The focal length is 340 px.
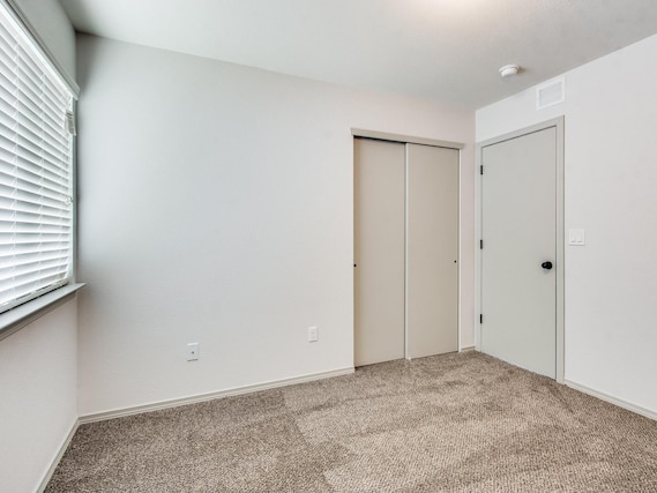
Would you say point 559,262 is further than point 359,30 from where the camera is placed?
Yes

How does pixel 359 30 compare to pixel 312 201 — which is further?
pixel 312 201

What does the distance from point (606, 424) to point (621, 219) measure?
1358 mm

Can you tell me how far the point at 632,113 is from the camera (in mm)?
2241

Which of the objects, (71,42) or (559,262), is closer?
(71,42)

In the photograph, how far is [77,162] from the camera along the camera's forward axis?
7.29 ft

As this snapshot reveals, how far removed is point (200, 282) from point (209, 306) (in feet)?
0.62

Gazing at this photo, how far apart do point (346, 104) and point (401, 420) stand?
2.49 m

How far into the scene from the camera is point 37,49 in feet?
5.42

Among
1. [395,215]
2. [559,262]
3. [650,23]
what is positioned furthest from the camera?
[395,215]

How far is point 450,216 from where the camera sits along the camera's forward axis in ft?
11.2

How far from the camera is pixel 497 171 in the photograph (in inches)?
128

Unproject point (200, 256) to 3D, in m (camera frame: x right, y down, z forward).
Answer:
(-0.92, 0.07, 2.49)

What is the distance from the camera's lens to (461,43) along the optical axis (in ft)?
7.41

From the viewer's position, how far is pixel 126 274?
2325mm

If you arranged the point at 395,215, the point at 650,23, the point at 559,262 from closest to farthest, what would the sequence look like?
1. the point at 650,23
2. the point at 559,262
3. the point at 395,215

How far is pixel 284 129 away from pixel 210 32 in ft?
2.58

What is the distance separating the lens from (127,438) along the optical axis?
2.06m

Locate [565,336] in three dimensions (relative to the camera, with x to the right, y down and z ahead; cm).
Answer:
(192, 73, 267)

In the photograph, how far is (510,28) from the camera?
6.83ft

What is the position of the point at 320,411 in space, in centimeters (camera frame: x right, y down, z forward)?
(-5, 113, 232)

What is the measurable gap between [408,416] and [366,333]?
0.99 metres

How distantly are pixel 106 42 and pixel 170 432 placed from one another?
251cm
